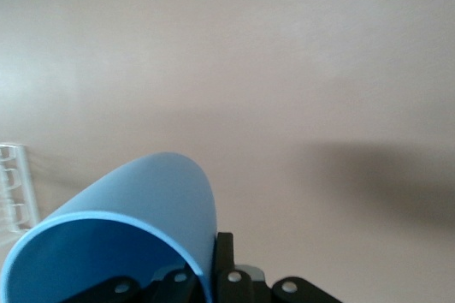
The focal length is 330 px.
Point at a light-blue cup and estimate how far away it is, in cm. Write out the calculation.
Position in the image: (142, 222)
Endpoints: (24, 235), (213, 245)
Apparent size = sqrt((213 - 24)^2 + (245 - 235)^2) = 189 px
True size: about 6.7 cm
Depth = focal length * true size / apparent size = 330 * 6.7 / 189 = 11.7 cm
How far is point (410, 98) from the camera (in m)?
0.29
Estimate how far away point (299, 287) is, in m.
0.11
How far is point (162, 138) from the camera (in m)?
0.48
